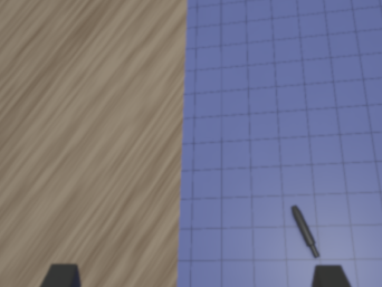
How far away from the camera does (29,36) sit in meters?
0.538

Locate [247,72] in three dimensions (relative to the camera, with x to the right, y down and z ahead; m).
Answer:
(0.059, -0.075, 0.449)

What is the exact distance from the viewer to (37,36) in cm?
53.5

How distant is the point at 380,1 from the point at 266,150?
0.203 meters

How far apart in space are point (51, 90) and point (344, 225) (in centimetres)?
34.5

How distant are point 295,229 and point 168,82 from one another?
0.666 feet

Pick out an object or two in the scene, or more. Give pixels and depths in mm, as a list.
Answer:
- plug (305, 230): 371 mm

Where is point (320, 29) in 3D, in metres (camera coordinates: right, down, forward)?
(0.138, -0.120, 0.447)

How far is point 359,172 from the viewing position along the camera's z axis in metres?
0.386

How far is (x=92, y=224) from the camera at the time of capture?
0.429 m

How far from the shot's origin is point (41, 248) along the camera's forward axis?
1.419ft

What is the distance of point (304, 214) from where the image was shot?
384 mm

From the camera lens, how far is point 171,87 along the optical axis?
46.4 centimetres

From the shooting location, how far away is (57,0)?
0.549 meters
